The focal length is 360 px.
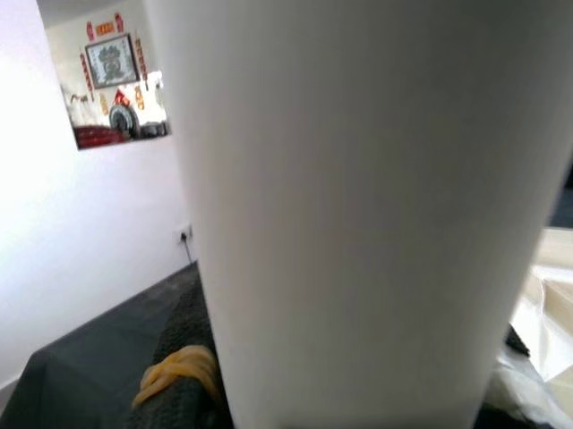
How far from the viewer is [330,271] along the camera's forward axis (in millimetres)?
46

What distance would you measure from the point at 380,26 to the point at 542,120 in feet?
0.07

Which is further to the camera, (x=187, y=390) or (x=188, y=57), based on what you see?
(x=187, y=390)

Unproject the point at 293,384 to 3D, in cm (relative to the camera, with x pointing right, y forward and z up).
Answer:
(0.1, 5.6, -2.7)

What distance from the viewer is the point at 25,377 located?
40.9 centimetres

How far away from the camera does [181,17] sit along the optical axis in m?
0.04

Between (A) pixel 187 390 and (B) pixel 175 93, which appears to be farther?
(A) pixel 187 390

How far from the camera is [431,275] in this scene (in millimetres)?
45

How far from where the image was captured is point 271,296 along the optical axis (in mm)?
50

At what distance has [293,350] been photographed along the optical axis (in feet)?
0.18

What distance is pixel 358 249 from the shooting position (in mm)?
44

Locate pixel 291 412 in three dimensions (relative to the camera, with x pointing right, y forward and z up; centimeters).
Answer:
(0.1, 6.1, -3.4)

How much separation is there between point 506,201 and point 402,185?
1.3 cm

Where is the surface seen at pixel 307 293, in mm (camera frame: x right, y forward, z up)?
(3, 48, -11)

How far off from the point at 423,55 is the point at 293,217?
0.076 feet

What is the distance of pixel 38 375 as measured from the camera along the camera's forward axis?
40.8 centimetres

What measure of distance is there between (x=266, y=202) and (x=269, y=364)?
0.091 ft

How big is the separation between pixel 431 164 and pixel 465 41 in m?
0.01

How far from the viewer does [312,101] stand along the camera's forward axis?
0.04 m

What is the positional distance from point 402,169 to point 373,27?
0.050ft
